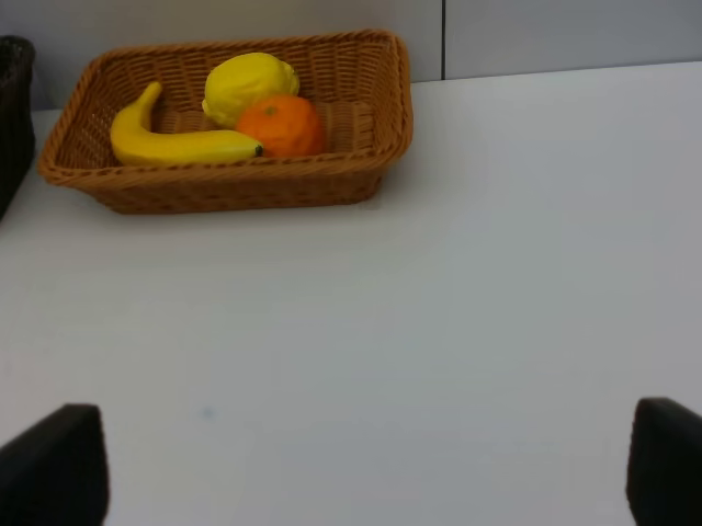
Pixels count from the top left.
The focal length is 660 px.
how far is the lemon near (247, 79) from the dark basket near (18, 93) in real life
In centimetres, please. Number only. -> 20.3
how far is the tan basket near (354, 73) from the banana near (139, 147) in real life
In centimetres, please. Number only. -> 21.4
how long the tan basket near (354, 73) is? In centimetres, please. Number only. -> 29.7
